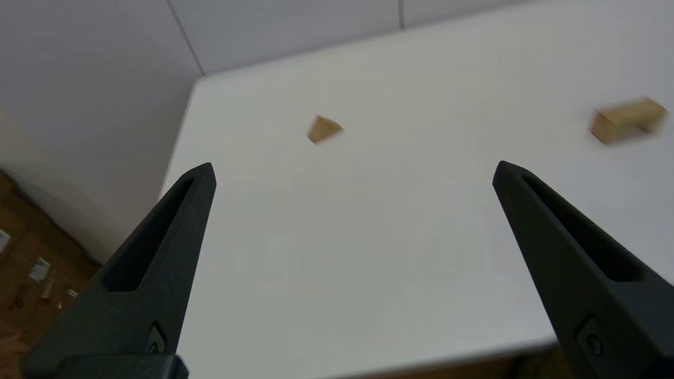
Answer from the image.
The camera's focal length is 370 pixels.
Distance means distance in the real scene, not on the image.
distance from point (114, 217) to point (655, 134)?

1.159 meters

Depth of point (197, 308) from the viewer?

0.371 meters

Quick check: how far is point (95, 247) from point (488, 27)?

1.202 meters

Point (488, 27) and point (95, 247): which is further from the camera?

Point (95, 247)

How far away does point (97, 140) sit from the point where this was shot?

0.822 meters

